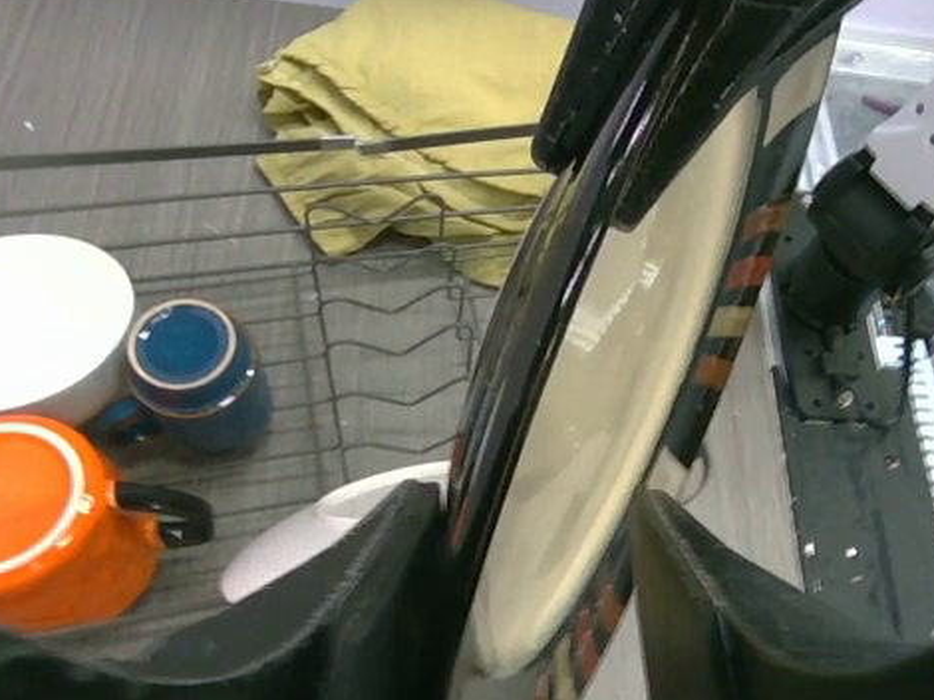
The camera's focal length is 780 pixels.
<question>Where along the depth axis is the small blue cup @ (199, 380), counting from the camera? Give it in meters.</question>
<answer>About 0.373 meters.</answer>
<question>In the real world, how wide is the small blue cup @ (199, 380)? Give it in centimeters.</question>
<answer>Best guess: 7.2 centimeters.</answer>
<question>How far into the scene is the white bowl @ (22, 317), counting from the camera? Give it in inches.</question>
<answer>That's 15.2 inches.</answer>
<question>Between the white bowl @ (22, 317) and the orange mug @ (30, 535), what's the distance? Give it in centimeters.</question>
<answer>Around 12.5 centimeters, point to point.</answer>
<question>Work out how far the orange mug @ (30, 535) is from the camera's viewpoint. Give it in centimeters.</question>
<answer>The orange mug @ (30, 535) sits about 32.3 centimeters away.</answer>
